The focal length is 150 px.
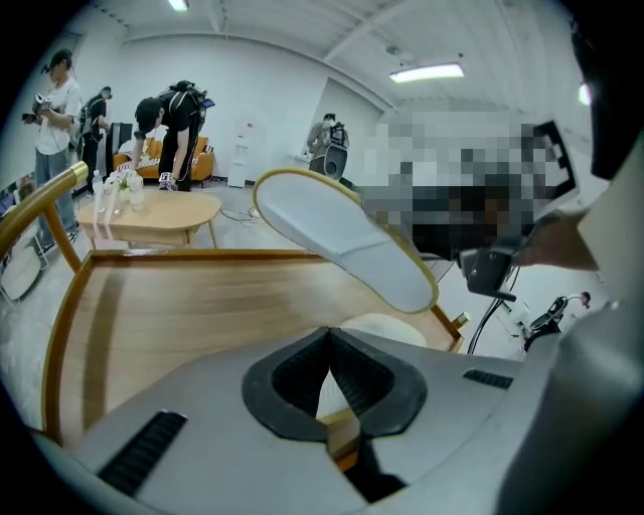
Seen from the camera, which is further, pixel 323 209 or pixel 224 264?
pixel 224 264

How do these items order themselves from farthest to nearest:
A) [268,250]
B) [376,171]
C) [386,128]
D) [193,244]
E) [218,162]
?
[376,171] > [386,128] > [218,162] > [193,244] > [268,250]

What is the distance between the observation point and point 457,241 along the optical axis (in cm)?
12.2

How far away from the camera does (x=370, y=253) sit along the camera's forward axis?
172mm

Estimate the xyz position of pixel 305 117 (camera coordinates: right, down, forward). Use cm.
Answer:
(-37.9, -250.6, 216.6)

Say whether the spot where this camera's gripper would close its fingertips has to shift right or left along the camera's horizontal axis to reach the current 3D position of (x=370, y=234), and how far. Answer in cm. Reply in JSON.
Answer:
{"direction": "right", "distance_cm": 4.0}

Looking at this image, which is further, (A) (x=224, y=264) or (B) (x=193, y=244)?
(B) (x=193, y=244)

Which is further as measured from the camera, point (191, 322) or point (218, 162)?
point (218, 162)

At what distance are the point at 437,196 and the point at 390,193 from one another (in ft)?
0.12

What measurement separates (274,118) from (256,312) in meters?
3.16

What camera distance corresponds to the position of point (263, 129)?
6.769 feet

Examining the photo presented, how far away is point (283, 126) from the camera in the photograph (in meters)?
2.15

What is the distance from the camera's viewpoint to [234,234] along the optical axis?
1325mm

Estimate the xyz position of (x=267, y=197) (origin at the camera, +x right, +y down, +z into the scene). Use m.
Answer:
(-0.078, -0.077, 0.187)

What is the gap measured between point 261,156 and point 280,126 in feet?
2.10

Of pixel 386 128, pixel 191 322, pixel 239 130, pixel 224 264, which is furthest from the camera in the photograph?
pixel 386 128

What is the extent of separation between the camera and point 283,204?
7.23 inches

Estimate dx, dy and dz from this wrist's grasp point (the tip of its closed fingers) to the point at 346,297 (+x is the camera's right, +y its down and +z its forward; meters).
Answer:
(0.027, 0.019, 0.149)

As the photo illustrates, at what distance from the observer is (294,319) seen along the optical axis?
0.19 meters

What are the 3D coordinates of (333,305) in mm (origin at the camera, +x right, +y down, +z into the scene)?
(11, 79, 235)

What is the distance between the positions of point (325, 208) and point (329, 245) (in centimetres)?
4.8

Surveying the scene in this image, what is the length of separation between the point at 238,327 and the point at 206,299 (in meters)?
0.06

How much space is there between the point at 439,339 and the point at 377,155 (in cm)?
412.6

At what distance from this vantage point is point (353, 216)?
15.7 centimetres

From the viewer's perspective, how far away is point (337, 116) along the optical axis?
7.882 ft

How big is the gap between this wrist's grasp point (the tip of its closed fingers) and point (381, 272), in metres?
0.10

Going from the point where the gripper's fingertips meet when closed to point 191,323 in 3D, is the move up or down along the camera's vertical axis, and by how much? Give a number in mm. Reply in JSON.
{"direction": "down", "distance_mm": 25}
